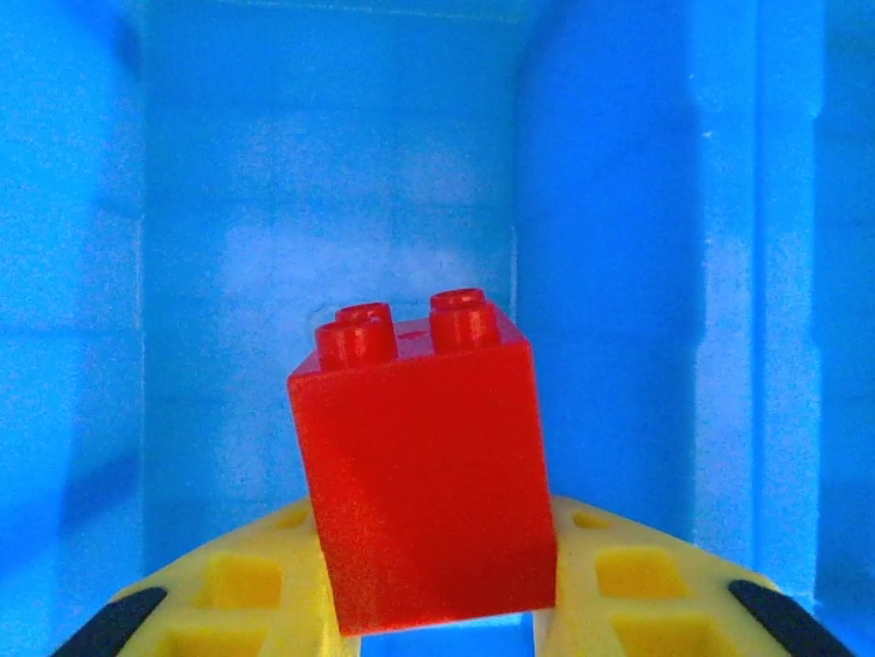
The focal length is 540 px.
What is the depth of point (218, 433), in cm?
17.9
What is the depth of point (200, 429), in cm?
17.9
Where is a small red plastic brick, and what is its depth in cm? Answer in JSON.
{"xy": [417, 420], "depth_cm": 6.9}
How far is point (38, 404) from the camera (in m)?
0.124
